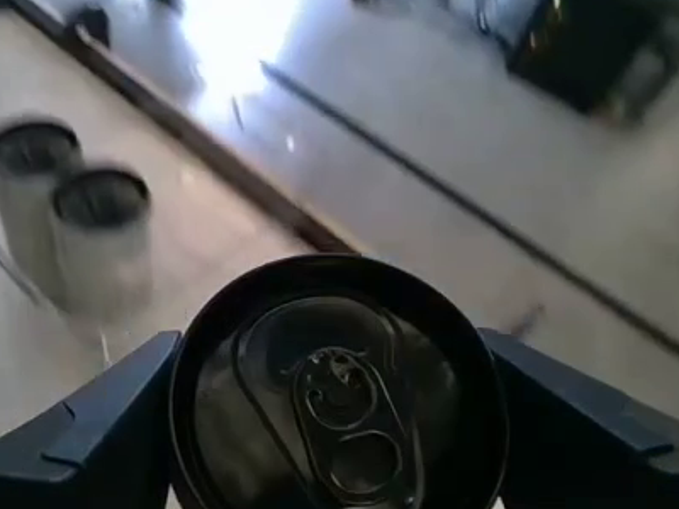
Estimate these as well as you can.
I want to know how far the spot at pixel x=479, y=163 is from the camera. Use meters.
Estimated at 2.350 meters.
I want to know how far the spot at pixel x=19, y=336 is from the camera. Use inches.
The camera is 15.6 inches from the spot at pixel x=19, y=336.
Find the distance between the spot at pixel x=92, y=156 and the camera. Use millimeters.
Roughly 536 millimeters.
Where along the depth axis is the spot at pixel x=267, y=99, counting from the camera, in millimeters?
2230 millimeters or so.
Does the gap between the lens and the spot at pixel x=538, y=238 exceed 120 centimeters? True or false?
true
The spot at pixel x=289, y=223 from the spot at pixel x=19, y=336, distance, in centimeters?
It comes to 26.1 centimeters.
